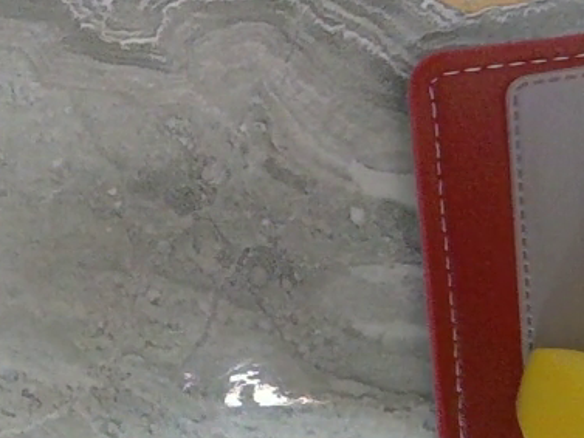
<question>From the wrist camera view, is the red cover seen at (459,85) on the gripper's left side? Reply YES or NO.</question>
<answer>NO</answer>
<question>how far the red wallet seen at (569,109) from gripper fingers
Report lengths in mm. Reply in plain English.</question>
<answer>Measured at the fingertips, my distance to the red wallet seen at (569,109) is 67 mm.</answer>
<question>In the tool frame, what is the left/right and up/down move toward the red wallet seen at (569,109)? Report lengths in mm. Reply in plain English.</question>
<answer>In the gripper's own frame, pointing the fingers straight at the red wallet seen at (569,109) calls for a shift of 52 mm right and 39 mm up.</answer>
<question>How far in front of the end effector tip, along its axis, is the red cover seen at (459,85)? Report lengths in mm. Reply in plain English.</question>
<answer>Ignoring sideways offset, the red cover seen at (459,85) is ahead of the fingertips along the gripper's axis by 18 mm.</answer>
